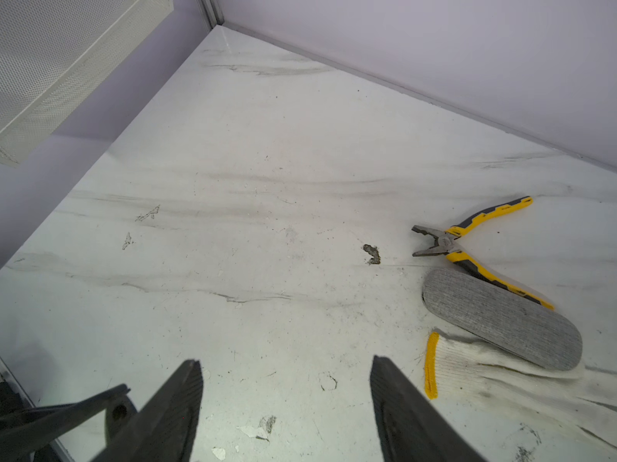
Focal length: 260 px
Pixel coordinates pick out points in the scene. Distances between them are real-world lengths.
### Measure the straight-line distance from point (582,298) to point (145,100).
79.2 centimeters.

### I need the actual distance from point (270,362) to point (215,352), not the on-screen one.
7.8 centimeters.

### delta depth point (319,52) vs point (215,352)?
17.9 centimeters.

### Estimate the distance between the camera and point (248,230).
40.7 centimeters.

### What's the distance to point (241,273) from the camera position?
38.5 centimeters.

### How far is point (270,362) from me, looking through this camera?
34.7 centimeters.

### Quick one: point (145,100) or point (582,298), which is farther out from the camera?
Point (145,100).

